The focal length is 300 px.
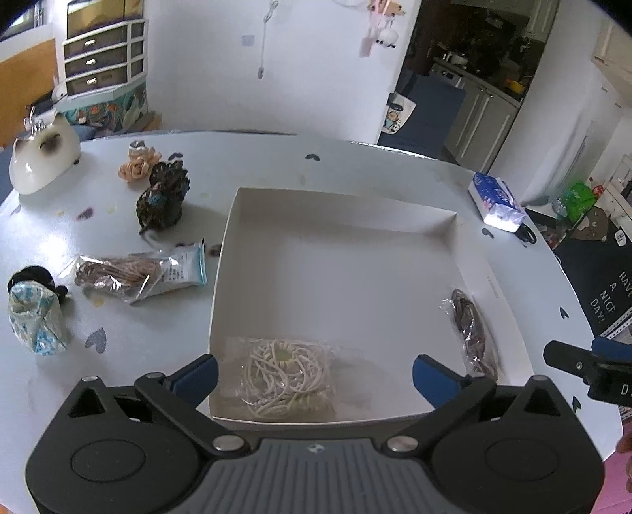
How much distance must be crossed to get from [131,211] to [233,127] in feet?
3.617

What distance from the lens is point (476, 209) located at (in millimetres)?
513

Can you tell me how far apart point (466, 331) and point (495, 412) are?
25.9 cm

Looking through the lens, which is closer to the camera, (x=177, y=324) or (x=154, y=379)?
(x=154, y=379)

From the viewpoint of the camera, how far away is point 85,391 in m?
0.070

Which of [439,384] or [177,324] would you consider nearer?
[439,384]

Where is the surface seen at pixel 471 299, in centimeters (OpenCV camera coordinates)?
(20.8, 1.4, 35.5)

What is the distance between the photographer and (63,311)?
0.820 ft

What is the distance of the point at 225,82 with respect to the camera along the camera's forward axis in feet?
3.410

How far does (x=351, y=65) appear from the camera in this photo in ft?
3.327

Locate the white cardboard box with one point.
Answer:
[237, 222]

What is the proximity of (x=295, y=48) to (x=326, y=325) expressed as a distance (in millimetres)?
1238

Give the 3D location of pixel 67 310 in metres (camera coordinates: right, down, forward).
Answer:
(-0.287, 0.026, 0.252)

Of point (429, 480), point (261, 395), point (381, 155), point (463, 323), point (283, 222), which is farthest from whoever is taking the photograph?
point (381, 155)

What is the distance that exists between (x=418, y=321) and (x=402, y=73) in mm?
1357

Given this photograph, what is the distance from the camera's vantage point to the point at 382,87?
3.641ft

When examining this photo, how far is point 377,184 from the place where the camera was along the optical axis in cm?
49.2

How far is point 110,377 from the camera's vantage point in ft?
0.737
